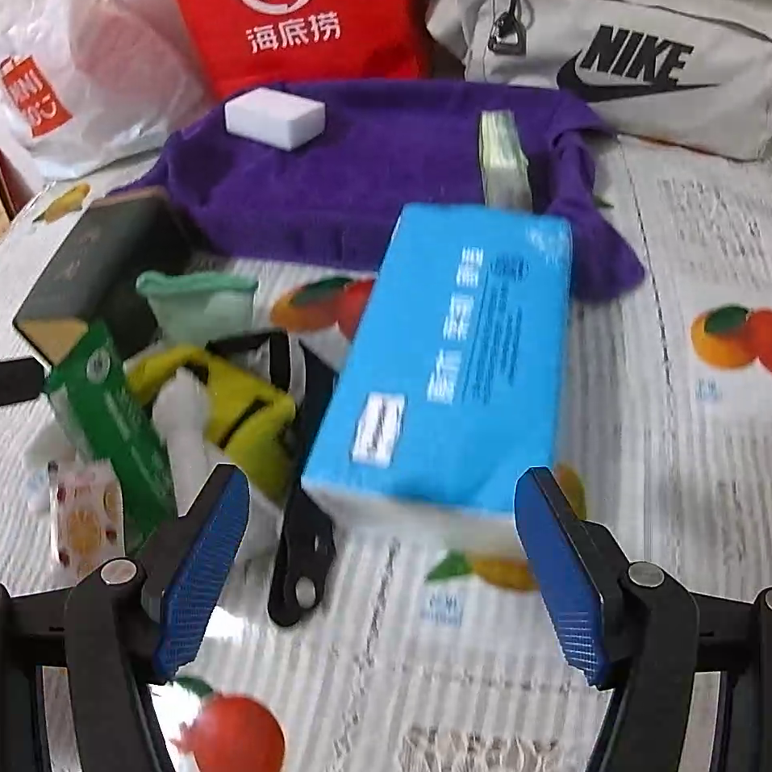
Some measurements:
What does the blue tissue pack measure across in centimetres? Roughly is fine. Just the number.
9

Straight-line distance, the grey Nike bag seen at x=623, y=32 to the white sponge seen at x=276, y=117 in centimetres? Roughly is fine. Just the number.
30

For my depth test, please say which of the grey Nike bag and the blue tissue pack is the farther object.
grey Nike bag

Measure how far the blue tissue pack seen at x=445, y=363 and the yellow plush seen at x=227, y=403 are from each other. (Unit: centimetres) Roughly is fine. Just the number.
11

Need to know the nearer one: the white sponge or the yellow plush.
yellow plush

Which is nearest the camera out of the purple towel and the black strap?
black strap

